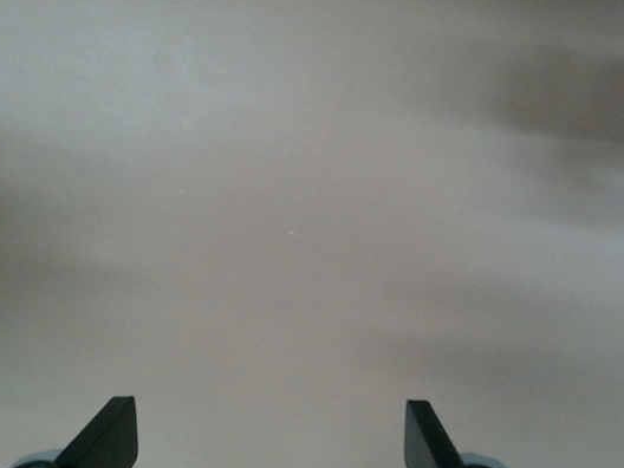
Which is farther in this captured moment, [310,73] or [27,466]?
[310,73]

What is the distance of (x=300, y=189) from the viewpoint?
0.585m

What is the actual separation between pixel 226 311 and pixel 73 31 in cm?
40.7

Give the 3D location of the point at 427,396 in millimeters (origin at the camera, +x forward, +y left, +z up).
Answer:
(619, -157, -222)

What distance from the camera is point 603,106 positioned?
21.57 inches

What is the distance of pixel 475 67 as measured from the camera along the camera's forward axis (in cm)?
55.0

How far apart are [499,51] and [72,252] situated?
23.78 inches

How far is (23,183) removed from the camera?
0.607 m

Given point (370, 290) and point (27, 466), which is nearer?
point (27, 466)

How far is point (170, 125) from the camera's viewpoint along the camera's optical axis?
1.914ft

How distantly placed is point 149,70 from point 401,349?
1.593ft

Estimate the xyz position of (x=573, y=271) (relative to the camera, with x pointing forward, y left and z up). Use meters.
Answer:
(0.580, -0.332, -0.048)

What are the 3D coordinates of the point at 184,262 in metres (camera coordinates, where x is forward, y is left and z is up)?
(0.610, 0.170, -0.039)

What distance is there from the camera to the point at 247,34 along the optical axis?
560 millimetres

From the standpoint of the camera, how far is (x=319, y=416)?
2.078ft

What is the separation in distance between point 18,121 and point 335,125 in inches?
16.37

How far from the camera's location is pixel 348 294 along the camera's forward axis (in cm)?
60.3

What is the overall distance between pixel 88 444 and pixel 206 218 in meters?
0.493

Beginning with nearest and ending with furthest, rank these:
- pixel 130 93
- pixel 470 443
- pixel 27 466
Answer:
pixel 27 466, pixel 130 93, pixel 470 443

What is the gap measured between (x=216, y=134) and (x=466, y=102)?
0.309 meters

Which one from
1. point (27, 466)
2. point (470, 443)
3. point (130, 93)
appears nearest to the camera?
point (27, 466)

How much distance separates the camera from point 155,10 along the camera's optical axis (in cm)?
56.3

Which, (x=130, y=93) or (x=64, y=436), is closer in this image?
(x=130, y=93)
